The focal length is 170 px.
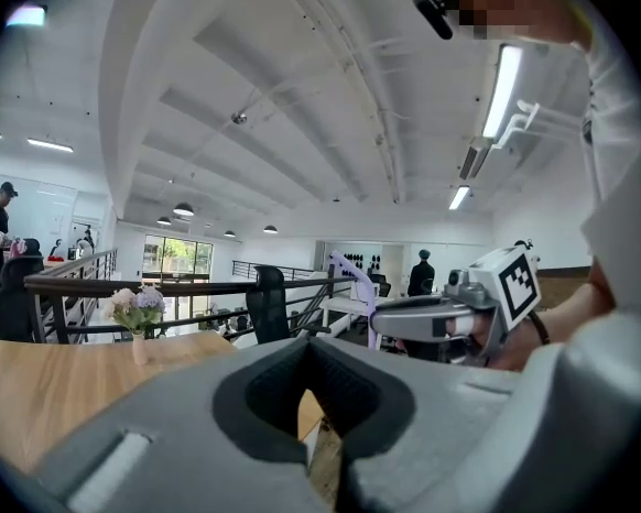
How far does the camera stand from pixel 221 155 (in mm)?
3487

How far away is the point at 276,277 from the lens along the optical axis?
1.296 meters

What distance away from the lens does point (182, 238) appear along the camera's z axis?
17.919ft

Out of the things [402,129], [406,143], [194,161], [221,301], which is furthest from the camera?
[221,301]

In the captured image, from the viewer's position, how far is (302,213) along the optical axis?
21.059 feet

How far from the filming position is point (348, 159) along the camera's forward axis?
367.9cm

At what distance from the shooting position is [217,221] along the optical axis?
20.387 feet

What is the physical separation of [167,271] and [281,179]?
5.817 metres

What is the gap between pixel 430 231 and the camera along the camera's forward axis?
16.057 ft

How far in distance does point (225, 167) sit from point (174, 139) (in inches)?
63.83

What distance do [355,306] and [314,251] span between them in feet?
13.643

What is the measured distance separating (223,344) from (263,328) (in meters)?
0.334

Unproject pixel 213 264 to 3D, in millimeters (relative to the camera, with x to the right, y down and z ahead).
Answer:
(-4587, 346, 6290)

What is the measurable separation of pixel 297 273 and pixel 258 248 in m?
1.919

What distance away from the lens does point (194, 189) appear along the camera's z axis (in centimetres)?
442.3

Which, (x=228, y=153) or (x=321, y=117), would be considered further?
(x=228, y=153)

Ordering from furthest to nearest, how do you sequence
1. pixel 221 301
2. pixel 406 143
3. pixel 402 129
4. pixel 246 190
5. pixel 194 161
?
pixel 221 301, pixel 246 190, pixel 194 161, pixel 406 143, pixel 402 129

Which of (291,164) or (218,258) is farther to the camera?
(218,258)

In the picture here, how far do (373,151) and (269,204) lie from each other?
14.898 ft

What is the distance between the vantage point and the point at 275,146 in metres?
3.390

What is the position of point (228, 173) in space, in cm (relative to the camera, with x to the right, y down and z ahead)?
(-266.7, -247.4, 417.6)

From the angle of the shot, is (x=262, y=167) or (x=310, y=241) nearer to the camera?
(x=262, y=167)

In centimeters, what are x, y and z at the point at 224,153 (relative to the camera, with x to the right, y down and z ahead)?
(-238.3, -262.6, 340.7)
